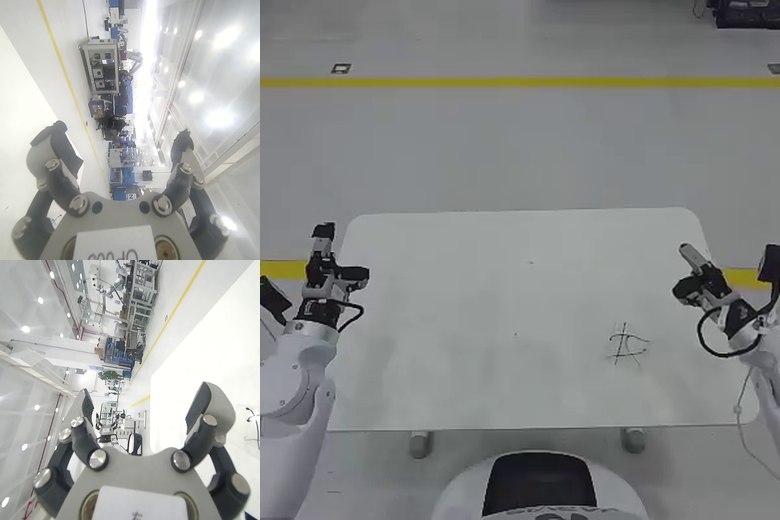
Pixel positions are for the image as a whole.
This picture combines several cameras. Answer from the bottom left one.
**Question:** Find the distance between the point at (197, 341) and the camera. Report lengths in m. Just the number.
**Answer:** 0.421

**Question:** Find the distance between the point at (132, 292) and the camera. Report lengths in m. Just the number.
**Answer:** 3.024

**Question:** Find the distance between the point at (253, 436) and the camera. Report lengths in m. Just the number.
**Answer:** 0.233

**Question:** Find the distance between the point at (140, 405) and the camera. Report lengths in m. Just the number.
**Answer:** 3.749

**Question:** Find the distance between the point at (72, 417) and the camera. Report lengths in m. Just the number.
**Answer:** 0.095

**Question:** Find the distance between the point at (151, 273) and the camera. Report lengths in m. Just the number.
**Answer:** 3.142

